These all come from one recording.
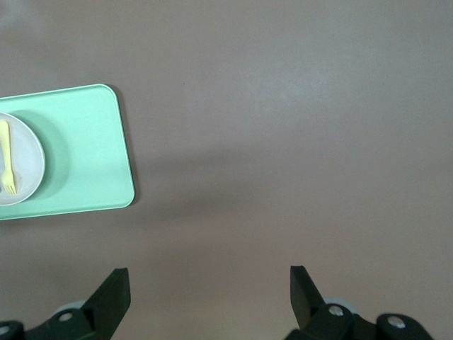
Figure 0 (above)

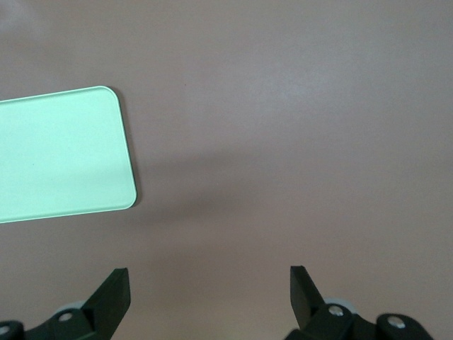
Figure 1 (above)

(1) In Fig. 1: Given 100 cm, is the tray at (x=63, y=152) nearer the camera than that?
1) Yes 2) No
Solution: 1) Yes
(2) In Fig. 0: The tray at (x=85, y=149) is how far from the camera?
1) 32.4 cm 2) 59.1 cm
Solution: 2) 59.1 cm
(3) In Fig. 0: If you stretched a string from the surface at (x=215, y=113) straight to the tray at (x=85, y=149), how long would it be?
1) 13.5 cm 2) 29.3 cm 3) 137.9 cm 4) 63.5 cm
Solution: 2) 29.3 cm
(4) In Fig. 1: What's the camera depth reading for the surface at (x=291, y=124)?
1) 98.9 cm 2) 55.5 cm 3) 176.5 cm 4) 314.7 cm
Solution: 2) 55.5 cm
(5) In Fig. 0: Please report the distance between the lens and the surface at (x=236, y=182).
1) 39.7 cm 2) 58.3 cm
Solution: 2) 58.3 cm
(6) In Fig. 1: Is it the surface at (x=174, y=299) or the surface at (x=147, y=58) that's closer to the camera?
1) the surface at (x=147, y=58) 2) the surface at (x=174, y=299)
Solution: 1) the surface at (x=147, y=58)
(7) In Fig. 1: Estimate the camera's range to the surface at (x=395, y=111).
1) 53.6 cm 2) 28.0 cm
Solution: 1) 53.6 cm
